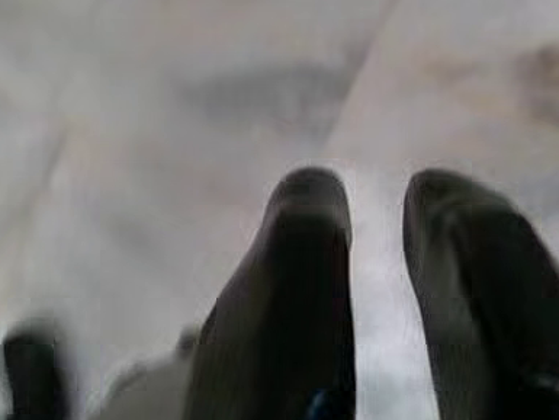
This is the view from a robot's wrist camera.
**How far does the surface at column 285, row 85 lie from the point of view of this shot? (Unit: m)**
0.664

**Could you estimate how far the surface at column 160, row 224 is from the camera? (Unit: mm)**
656

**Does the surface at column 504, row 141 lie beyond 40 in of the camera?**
No.

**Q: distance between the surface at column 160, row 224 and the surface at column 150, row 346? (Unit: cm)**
13.2

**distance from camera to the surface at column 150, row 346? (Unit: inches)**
25.5

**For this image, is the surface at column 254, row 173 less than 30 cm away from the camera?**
No.

